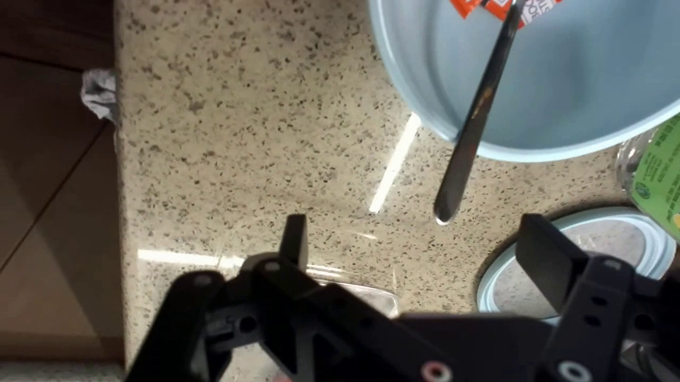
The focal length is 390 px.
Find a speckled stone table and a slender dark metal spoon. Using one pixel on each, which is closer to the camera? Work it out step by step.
Speckled stone table: pixel (238, 132), depth ≈ 25.2 cm
Slender dark metal spoon: pixel (481, 104), depth ≈ 17.2 cm
Comparison: 17.2 < 25.2
Closer: slender dark metal spoon
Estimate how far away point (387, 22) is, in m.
0.14
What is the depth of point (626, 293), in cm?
9.8
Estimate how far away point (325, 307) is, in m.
0.09
